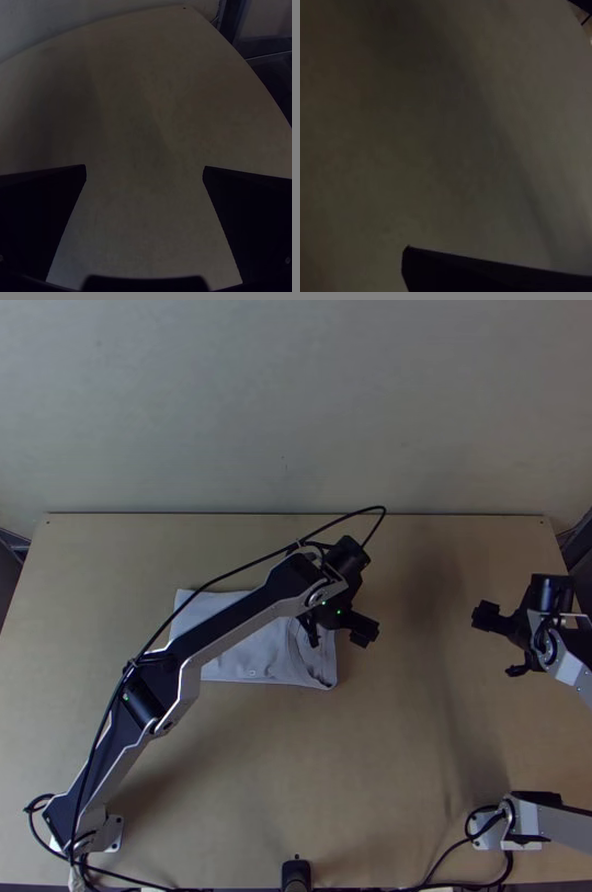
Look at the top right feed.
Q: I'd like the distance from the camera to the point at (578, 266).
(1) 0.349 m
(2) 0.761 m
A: (1) 0.349 m
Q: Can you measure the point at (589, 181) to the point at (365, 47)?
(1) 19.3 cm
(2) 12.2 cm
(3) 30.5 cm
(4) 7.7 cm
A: (3) 30.5 cm
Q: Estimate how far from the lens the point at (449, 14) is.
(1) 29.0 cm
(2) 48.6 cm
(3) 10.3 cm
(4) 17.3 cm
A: (1) 29.0 cm
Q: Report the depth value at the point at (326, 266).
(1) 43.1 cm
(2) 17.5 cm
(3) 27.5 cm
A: (2) 17.5 cm
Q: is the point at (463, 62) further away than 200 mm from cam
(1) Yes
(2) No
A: (1) Yes
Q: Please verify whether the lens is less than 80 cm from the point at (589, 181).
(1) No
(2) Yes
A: (2) Yes
